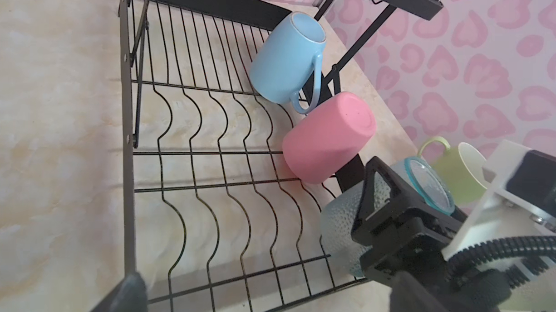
**Question:** How far are the pincers' tips from the teal tumbler at (341, 221)?
Options: 330 millimeters | 474 millimeters | 230 millimeters
**Answer:** 230 millimeters

